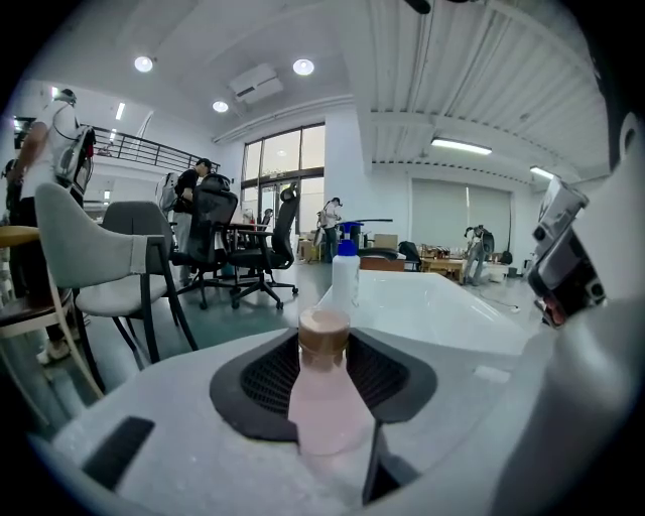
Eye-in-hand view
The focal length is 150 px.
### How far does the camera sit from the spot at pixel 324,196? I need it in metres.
4.194

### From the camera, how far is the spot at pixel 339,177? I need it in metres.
4.014

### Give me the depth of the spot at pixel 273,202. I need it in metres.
4.945

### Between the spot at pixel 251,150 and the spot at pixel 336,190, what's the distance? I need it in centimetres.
411.9

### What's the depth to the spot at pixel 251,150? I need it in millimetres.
5054

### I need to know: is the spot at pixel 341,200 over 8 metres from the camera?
no

